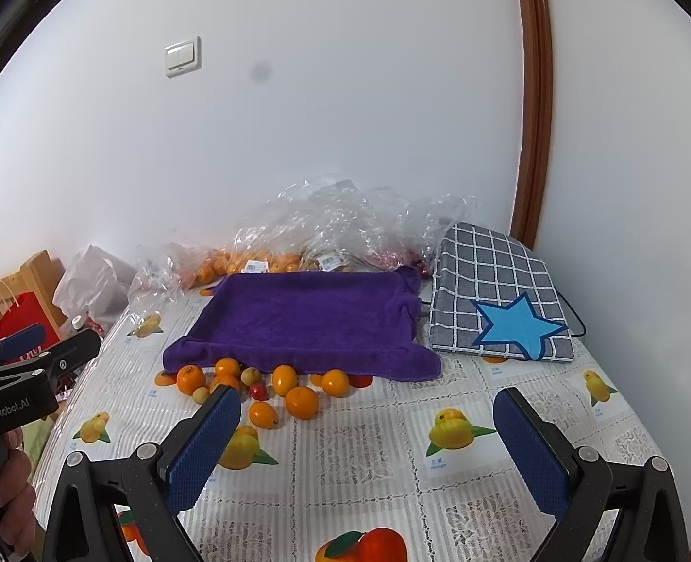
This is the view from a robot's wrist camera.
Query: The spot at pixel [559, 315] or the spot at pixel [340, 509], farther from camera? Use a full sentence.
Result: Between the spot at pixel [559, 315] and the spot at pixel [340, 509], the object deeper in the scene is the spot at pixel [559, 315].
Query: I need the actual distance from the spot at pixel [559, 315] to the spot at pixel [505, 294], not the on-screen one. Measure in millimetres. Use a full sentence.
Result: The straight-line distance between the spot at pixel [559, 315] and the spot at pixel [505, 294] is 106 mm.
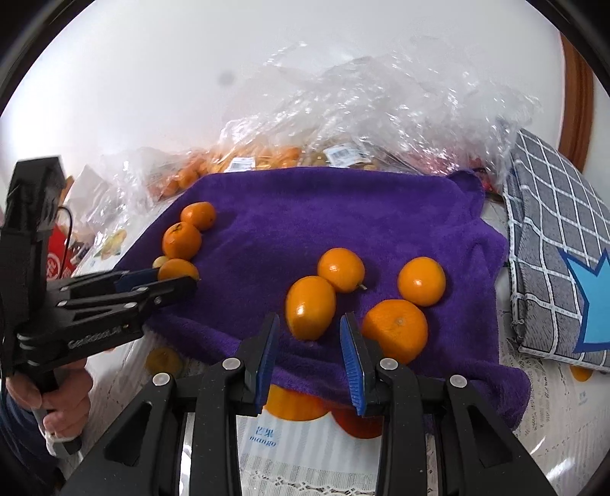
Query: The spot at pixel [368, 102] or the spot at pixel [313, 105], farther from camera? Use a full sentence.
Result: Between the spot at pixel [368, 102] and the spot at pixel [313, 105], the object deeper in the scene is the spot at pixel [313, 105].
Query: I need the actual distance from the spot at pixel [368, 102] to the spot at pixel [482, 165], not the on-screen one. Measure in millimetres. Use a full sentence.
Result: The straight-line distance between the spot at pixel [368, 102] and the spot at pixel [482, 165] is 171 mm.
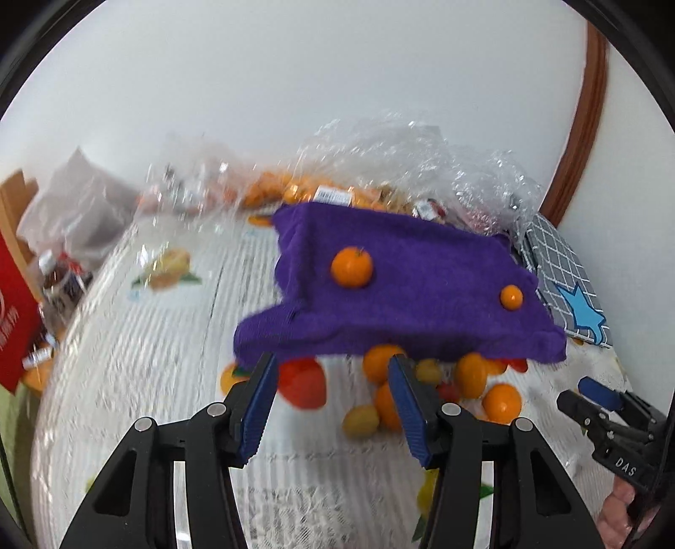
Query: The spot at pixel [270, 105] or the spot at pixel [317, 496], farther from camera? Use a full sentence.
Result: Between the spot at pixel [270, 105] and the spot at pixel [317, 496], the object deeper in the scene is the spot at pixel [270, 105].
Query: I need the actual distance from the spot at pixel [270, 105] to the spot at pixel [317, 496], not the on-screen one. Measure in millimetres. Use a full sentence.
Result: The straight-line distance between the spot at pixel [270, 105] and the spot at pixel [317, 496] is 517 mm.
